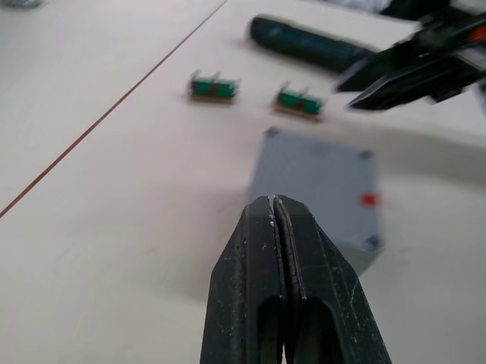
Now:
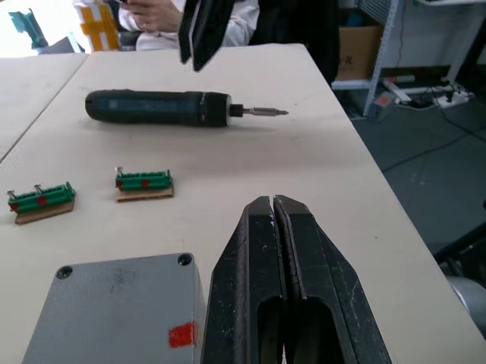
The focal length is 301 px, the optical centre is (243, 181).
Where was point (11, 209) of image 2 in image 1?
[191, 86]
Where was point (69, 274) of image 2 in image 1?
[276, 135]
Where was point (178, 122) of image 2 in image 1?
[326, 65]
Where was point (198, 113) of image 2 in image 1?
[347, 63]
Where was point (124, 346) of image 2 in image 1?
[326, 193]
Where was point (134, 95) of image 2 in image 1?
[298, 28]
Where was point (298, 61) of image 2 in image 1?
hidden
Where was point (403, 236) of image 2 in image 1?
out of view
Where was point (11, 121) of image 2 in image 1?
[179, 22]
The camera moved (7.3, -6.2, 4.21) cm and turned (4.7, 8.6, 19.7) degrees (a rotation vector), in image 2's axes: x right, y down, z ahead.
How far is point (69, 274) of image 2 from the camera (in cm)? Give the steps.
Match in image 1: (276, 135)
Lens distortion: small
Corrected for the turn = (276, 135) rotated by (-4.7, -8.6, -19.7) degrees = (218, 159)
Shift in x = 218 − 69 = 149 px
Pixels from centre = 218 − 243 = -25 px
Depth = (focal length × move right − pixels from centre × move ahead) / shift = (301 × 7.3 − (-25) × 4.21) / 149 = (2197.3 − (-105.25)) / 149 = 2302.55 / 149 = 15.5 cm
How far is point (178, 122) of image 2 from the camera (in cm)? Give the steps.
Match in image 1: (326, 65)
Lens distortion: small
Corrected for the turn = (326, 65) rotated by (-4.7, -8.6, -19.7) degrees = (241, 82)
Shift in x = 241 − 178 = 63 px
Pixels from centre = 241 − 243 = -2 px
Depth = (focal length × move right − pixels from centre × move ahead) / shift = (301 × 7.3 − (-2) × 4.21) / 63 = (2197.3 − (-8.42)) / 63 = 2205.72 / 63 = 35.0 cm
